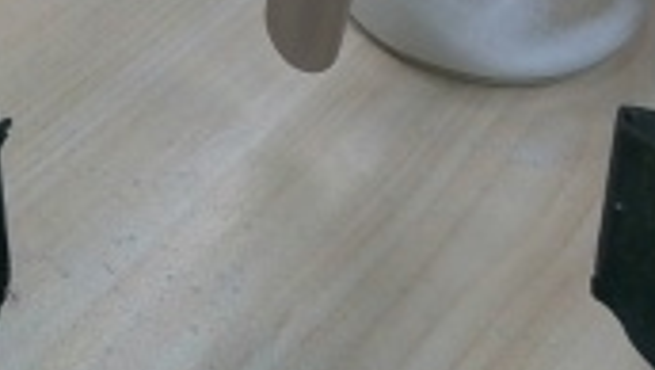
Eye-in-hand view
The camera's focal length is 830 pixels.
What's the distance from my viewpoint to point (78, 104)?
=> 0.18 meters
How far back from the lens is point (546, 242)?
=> 0.17 meters
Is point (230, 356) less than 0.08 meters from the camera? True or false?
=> false
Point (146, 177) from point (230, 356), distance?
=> 0.04 meters
